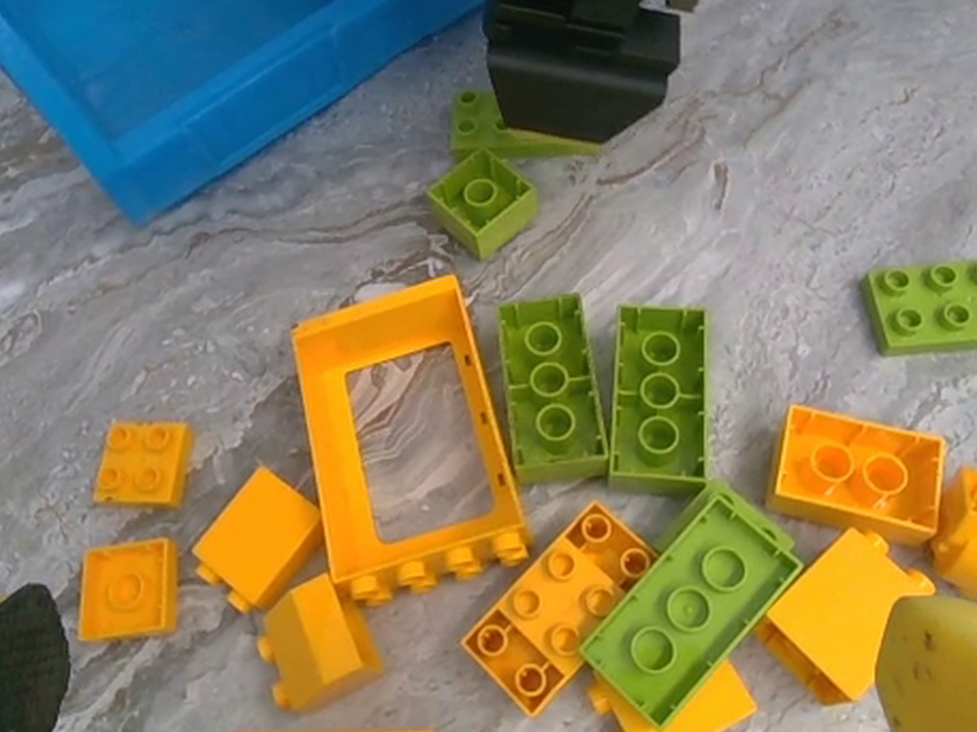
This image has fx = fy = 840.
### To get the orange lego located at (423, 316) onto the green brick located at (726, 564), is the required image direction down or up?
down

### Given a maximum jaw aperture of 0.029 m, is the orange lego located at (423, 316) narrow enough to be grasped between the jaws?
no

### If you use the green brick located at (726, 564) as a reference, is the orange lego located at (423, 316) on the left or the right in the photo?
left

